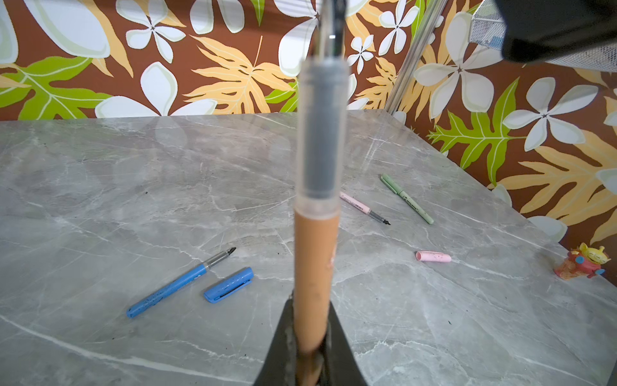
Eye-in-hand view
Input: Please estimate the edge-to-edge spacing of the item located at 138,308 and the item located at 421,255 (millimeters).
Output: ~285 mm.
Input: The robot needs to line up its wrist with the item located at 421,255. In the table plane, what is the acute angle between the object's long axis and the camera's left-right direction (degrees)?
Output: ~2°.
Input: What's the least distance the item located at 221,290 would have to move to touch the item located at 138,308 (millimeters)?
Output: ~22 mm.
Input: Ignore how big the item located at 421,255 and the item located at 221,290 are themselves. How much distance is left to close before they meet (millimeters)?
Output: ~260 mm.
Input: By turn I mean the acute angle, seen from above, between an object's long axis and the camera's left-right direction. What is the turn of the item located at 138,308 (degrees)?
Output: ~46°.
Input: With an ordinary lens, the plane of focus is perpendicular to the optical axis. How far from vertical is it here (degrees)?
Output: ~42°.
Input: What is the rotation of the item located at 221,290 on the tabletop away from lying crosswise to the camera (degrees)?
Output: ~36°.
